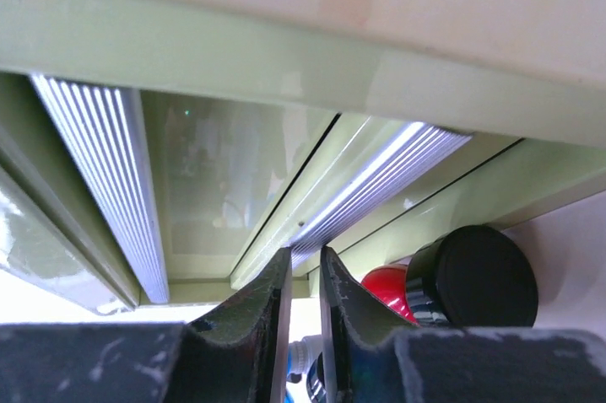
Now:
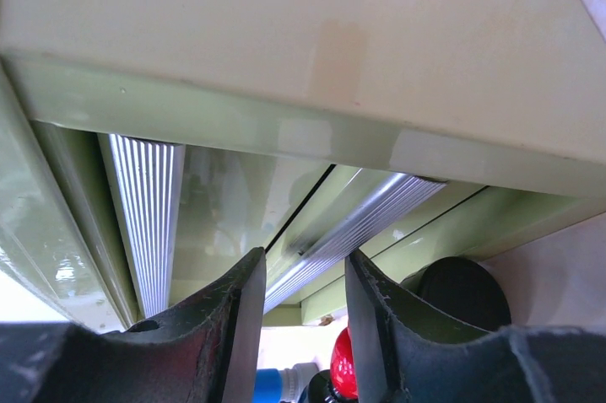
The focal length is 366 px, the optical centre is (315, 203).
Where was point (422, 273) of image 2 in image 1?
[438, 244]
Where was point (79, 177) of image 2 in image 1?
[17, 138]
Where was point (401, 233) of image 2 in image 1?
[414, 199]
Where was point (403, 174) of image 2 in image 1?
[420, 124]
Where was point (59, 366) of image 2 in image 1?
on the gripper
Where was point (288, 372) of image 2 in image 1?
[297, 344]
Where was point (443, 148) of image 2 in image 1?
[473, 87]
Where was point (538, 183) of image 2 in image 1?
[588, 134]
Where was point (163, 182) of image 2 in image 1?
[123, 143]
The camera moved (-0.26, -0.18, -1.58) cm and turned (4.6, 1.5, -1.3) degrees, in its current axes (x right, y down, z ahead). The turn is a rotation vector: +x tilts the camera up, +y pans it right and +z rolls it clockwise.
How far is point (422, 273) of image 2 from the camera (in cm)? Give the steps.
Same point in image 1: (438, 244)
Lens distortion: small
Without the rotation = (438, 244) rotated by (-4.6, -1.5, 1.3) degrees = (428, 276)
Disparity in x = 428 - 422 = 6 px, too small to triangulate
Depth by eye ≈ 14.2 cm
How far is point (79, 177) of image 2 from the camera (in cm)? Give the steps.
Same point in image 1: (17, 138)
Lens distortion: small
Without the rotation = (17, 138) rotated by (-4.6, -1.5, 1.3) degrees = (6, 160)
Disparity in x = 6 - 79 = -73 px
Pixels from centre = 6 - 315 = -309 px
Depth = (focal length · move right - pixels from centre · move ahead) / disparity = (366 · (-0.26) - (-309) · (-1.58)) / (-73) = (-95.16 - 488.22) / (-73) = -583.38 / (-73) = 8.0 cm
